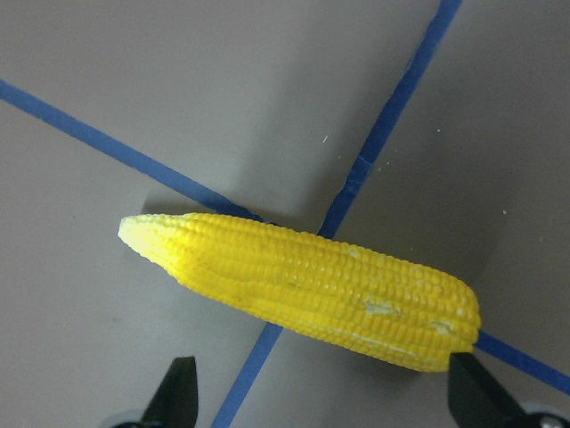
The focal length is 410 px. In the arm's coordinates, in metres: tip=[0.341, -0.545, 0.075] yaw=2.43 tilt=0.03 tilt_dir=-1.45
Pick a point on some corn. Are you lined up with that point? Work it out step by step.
Corn: at (303, 284)
Going straight down, the gripper lands at: (315, 331)
Error right in the image ≈ -0.005 m
Error up in the image ≈ 0.023 m
Image right, in the arm's axes = (cos(yaw), sin(yaw)) = (cos(2.43), sin(2.43)) = (-0.757, 0.653)
Image up, in the arm's axes = (-sin(yaw), cos(yaw)) = (-0.653, -0.757)
Move = error right * image right + error up * image up = -0.005 * (-0.757, 0.653) + 0.023 * (-0.653, -0.757) = (-0.011, -0.021) m
Target = tip + move = (0.341, -0.545) + (-0.011, -0.021) = (0.330, -0.566) m
Distance to move = sqrt((-0.011)^2 + (-0.021)^2) = 0.024 m
Lined up (within 0.02 m)? 0.024 >= 0.02, so no
